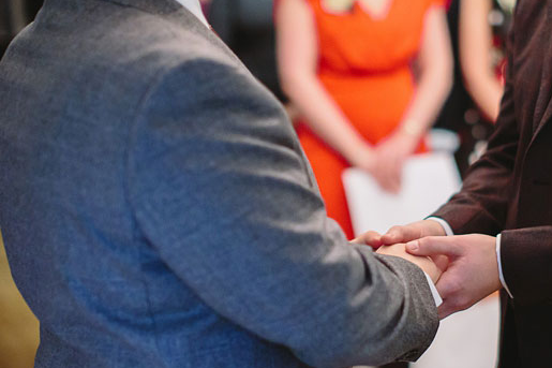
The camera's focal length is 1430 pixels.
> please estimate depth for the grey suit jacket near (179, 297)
155 centimetres
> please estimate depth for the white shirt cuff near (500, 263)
189 centimetres
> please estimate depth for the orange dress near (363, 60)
328 centimetres
